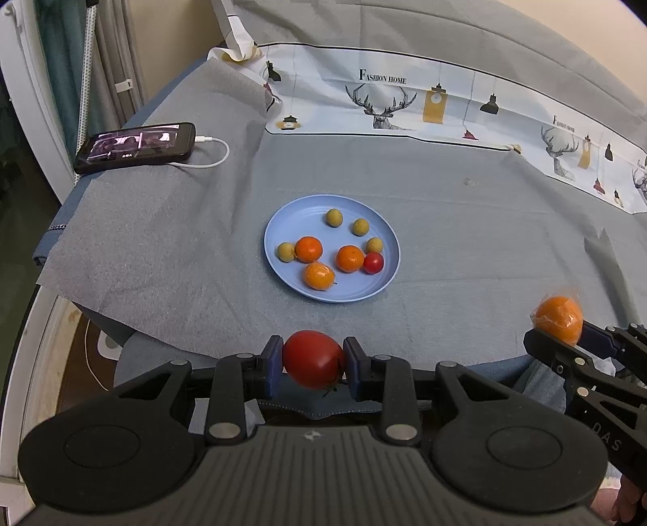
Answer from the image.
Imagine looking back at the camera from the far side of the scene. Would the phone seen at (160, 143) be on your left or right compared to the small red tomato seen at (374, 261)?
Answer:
right
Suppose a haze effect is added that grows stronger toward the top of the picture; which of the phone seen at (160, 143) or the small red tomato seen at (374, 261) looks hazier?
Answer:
the phone
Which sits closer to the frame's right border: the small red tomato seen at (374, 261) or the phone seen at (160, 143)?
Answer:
the small red tomato
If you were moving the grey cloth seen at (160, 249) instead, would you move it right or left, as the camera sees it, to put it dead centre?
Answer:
right
